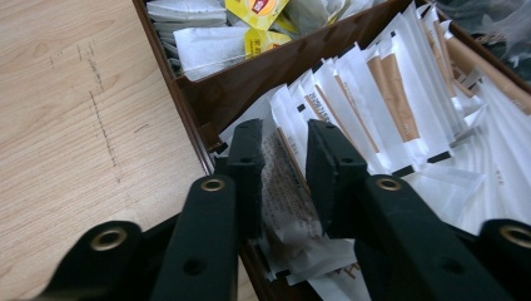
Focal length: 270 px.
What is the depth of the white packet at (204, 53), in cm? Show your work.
Physical span ≈ 3.2 cm
Opposite edges: (179, 53), (244, 53)
Apparent span = 244 - 179 = 65 px
Depth = focal length × physical span / apparent span = 270 × 3.2 / 65 = 13.3 cm
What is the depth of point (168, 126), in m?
0.170
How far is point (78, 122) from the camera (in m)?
0.175
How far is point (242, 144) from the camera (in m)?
0.089
